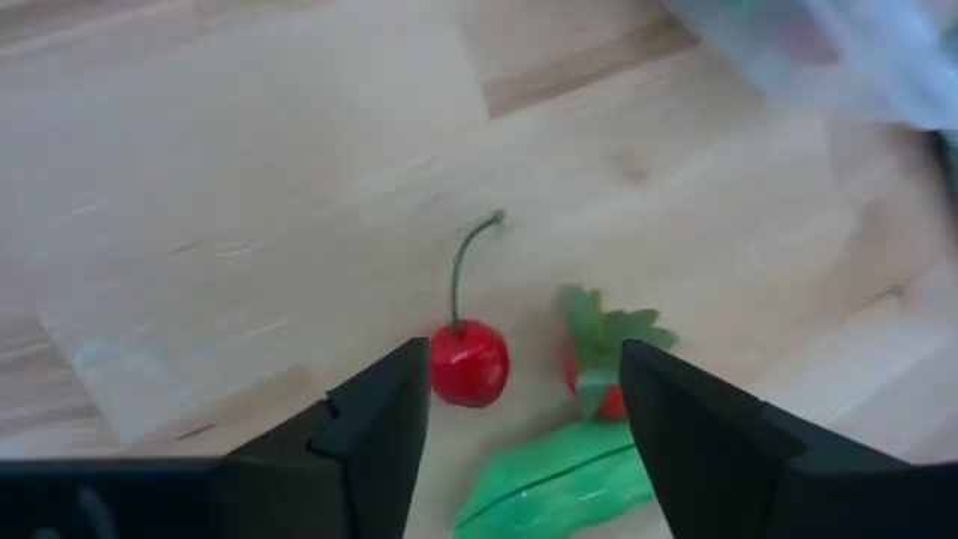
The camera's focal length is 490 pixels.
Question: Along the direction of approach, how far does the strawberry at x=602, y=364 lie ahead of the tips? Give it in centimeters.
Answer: approx. 3.3 centimeters

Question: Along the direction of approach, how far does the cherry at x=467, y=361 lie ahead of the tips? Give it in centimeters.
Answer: approx. 2.4 centimeters

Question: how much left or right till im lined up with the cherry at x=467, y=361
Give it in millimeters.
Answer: left 15 millimeters

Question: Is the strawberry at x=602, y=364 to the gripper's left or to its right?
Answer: right

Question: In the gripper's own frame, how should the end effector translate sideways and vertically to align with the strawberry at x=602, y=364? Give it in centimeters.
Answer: right 2.6 centimeters, then down 2.0 centimeters

